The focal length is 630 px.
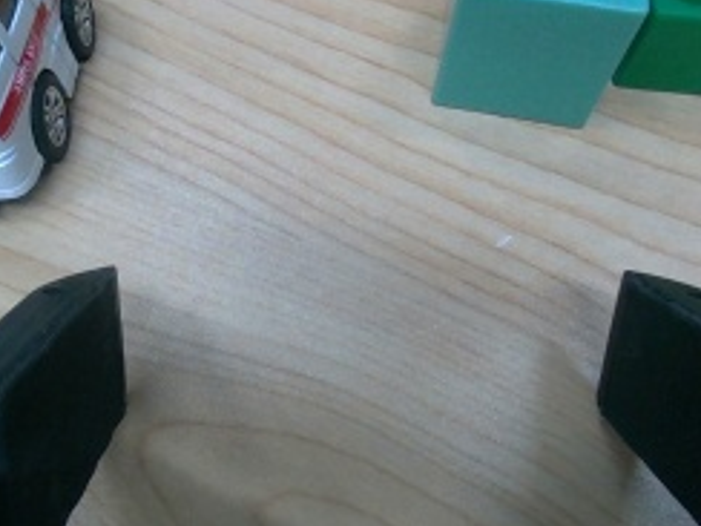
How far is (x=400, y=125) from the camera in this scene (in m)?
0.131

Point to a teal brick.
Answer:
[538,27]

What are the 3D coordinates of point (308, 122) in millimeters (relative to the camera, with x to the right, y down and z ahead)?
(-9, -29, 130)

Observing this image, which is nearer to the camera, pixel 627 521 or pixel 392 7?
pixel 627 521

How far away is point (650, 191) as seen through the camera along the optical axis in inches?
4.97

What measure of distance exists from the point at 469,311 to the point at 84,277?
64mm

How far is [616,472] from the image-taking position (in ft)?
0.324

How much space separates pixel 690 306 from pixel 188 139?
93mm

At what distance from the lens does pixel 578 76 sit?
0.400ft

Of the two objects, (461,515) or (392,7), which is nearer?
(461,515)

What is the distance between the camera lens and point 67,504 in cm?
6.9

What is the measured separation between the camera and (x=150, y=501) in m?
0.092

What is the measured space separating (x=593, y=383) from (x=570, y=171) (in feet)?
0.144

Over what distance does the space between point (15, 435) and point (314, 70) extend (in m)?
0.102

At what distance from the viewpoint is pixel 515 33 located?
116 millimetres

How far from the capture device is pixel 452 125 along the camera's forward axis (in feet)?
0.432

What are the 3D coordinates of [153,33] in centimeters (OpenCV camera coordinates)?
(-4.5, -5.3, 14.1)
